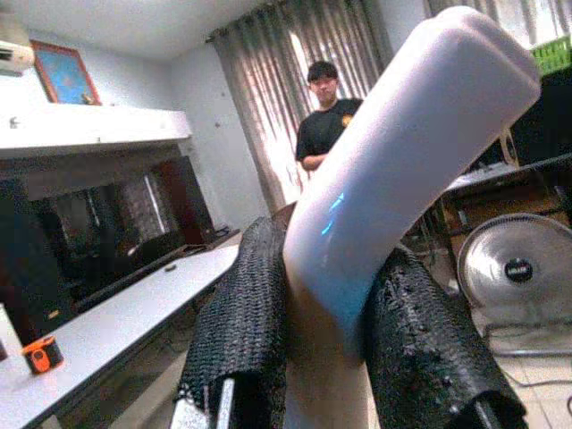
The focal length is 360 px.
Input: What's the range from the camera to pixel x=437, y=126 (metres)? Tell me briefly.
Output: 0.064 m, roughly.
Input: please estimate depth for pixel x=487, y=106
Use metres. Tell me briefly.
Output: Roughly 0.064 m.
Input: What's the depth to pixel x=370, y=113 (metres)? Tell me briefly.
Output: About 0.069 m from the camera.
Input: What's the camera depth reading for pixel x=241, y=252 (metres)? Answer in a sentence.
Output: It's about 0.084 m away.
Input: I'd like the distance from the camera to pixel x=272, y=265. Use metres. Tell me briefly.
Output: About 0.074 m from the camera.
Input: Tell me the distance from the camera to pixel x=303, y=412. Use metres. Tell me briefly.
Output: Maybe 0.085 m.
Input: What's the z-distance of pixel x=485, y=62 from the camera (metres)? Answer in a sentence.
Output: It's about 0.062 m away.
